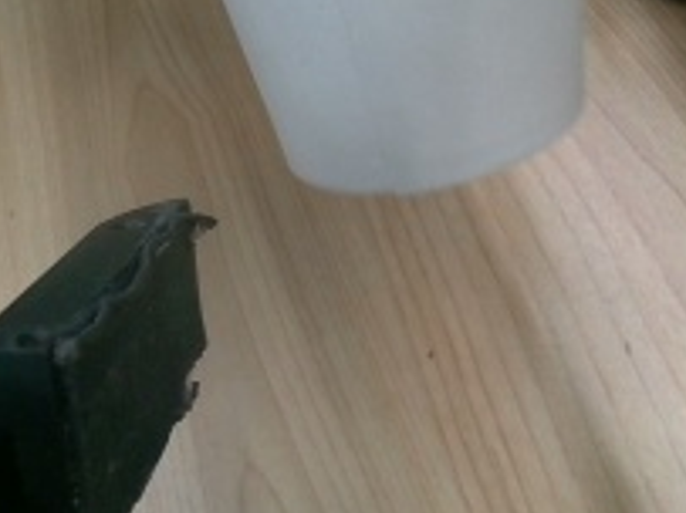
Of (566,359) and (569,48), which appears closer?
(569,48)

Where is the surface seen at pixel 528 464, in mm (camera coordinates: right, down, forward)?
(42, 47, 166)

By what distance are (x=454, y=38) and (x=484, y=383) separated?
103 mm

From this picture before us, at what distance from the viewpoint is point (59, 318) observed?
0.231 feet

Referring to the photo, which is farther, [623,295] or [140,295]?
[623,295]

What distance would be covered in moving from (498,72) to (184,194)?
0.462 feet

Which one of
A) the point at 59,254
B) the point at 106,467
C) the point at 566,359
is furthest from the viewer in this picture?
the point at 59,254

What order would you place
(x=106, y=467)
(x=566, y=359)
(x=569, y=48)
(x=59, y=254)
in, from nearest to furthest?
(x=106, y=467)
(x=569, y=48)
(x=566, y=359)
(x=59, y=254)

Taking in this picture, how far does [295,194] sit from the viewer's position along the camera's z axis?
0.691 ft

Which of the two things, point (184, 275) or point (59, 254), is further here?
point (59, 254)

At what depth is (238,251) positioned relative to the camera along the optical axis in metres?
0.21

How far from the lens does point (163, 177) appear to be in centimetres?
22.5

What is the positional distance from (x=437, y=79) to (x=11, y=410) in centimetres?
6.2

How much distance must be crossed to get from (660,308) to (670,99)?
60 mm

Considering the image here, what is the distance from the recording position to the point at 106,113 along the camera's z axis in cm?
24.1

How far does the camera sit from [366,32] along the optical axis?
0.09 metres

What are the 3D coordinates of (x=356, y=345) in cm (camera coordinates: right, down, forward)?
(0.4, 2.2, 18.8)

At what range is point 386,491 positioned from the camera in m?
0.17

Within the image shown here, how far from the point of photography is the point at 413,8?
9.0 cm

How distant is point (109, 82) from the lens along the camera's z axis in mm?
246

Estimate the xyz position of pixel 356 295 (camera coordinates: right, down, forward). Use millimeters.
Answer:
(4, 10, 193)

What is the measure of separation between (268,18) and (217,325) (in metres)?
0.12
